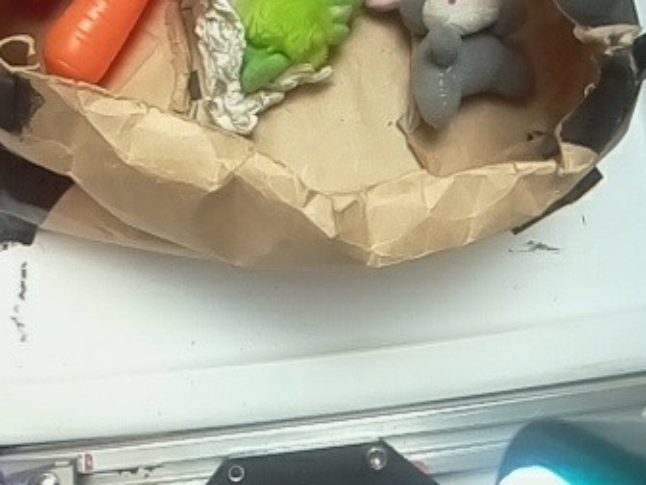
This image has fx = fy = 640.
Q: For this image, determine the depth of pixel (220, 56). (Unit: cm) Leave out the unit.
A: 26.0
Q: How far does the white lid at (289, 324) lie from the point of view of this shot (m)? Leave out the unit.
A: 0.287
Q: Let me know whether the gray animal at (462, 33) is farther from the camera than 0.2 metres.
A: Yes.
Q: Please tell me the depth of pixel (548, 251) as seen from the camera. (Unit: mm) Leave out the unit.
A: 302
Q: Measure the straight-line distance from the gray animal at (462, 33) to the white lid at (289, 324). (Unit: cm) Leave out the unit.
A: 14.3
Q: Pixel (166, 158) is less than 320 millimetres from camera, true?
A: Yes.
